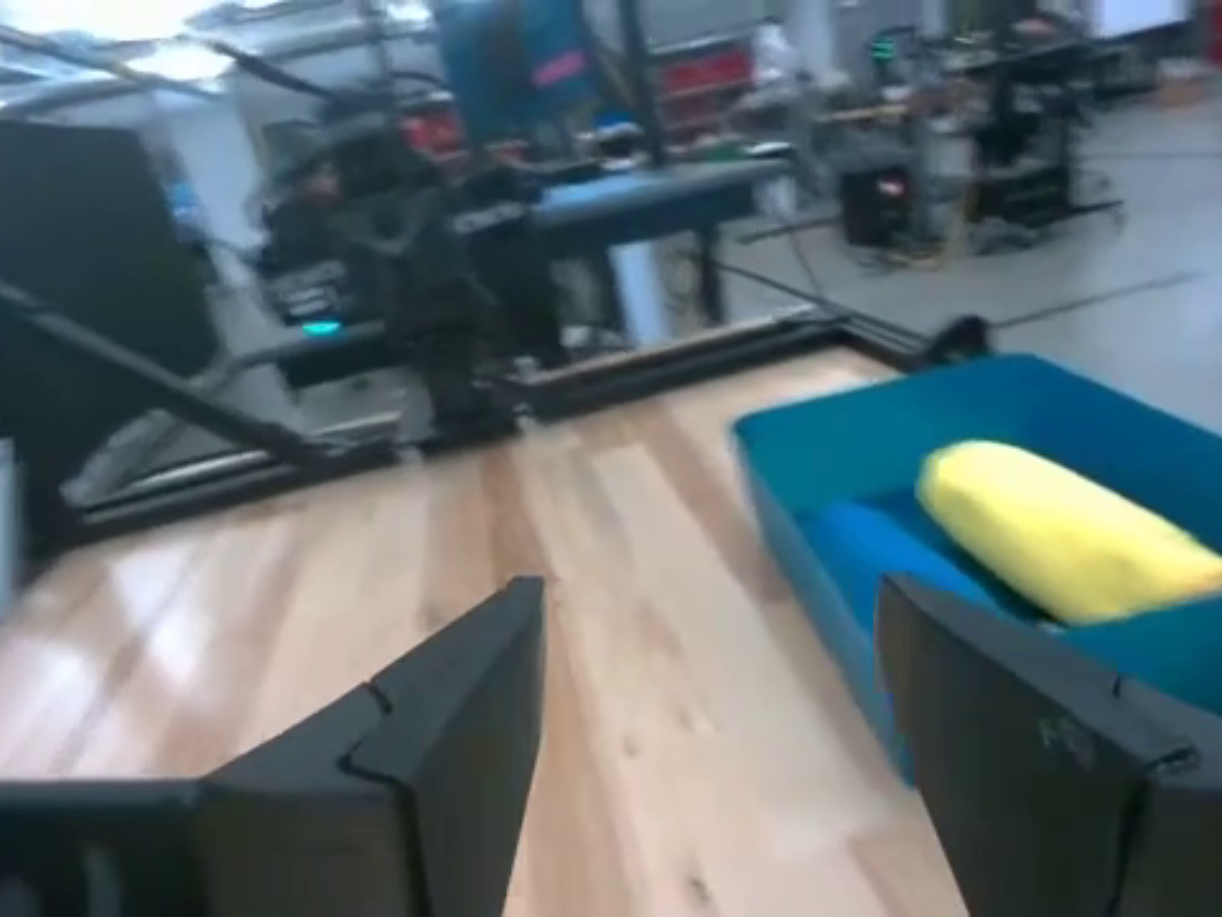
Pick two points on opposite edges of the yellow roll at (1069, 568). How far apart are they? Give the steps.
Physical span ≈ 5.8 cm
Edges: (1047, 610), (1109, 493)
Span in pixels = √((1109 − 1047)² + (610 − 493)²) = 132 px
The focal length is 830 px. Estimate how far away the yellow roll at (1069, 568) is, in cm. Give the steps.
Depth = focal length × physical span ÷ span in pixels = 830 × 5.8 ÷ 132 = 36.5 cm
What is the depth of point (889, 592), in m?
0.104
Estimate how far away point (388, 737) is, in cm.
6.4
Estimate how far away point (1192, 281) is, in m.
3.243
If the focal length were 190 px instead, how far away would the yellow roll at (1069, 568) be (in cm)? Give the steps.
Depth = focal length × physical span ÷ span in pixels = 190 × 5.8 ÷ 132 = 8.3 cm
